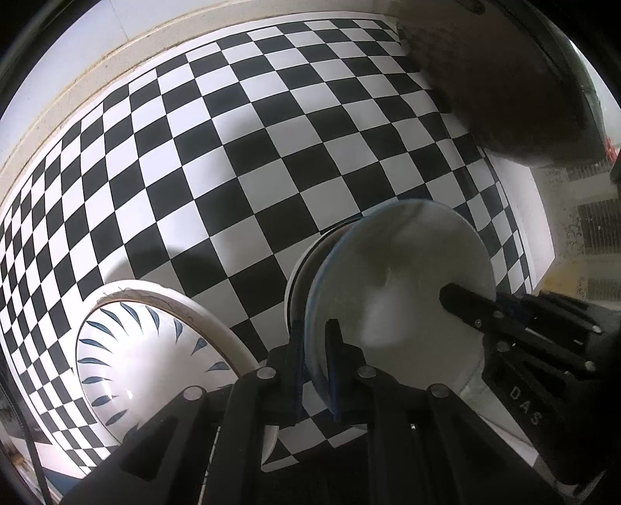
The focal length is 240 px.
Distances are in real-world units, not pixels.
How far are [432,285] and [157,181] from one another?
0.830ft

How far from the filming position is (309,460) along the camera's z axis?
20.1 centimetres

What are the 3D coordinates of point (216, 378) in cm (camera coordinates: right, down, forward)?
(-7.5, 9.0, 16.1)

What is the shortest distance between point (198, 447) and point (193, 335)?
11.8 cm

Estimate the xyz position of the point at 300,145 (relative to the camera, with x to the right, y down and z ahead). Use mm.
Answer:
(-11, -113, 208)

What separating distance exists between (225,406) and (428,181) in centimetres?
26.7

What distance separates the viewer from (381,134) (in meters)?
0.222

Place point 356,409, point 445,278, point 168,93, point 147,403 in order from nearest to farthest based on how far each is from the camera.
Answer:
point 356,409
point 445,278
point 147,403
point 168,93

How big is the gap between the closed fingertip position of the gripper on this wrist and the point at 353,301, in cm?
3.8

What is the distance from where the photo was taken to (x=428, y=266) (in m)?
0.142

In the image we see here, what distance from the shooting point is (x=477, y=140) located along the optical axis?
0.234 metres

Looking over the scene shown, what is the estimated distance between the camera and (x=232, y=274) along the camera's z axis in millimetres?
196

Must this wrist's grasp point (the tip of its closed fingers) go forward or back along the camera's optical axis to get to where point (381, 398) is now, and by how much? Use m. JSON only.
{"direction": "back", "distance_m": 0.067}

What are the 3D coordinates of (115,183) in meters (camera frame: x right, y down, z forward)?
(-0.208, -0.086, 0.176)

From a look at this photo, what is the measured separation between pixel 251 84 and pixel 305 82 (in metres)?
0.060

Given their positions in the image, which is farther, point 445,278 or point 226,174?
point 226,174

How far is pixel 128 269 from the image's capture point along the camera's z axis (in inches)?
7.05

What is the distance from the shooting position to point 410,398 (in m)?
0.066

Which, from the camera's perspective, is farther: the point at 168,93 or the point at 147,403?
the point at 168,93

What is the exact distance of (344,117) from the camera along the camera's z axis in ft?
0.708

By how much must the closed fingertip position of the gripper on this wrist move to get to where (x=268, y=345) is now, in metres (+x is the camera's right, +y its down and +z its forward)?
(-0.038, 0.037, 0.069)

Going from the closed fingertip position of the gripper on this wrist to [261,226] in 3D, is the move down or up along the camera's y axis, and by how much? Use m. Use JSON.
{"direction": "up", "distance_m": 0.067}

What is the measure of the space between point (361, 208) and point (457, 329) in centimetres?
13.7

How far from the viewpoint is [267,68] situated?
204mm

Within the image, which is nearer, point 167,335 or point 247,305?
point 167,335

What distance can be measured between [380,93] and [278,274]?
243mm

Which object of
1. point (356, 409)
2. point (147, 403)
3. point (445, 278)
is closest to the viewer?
point (356, 409)
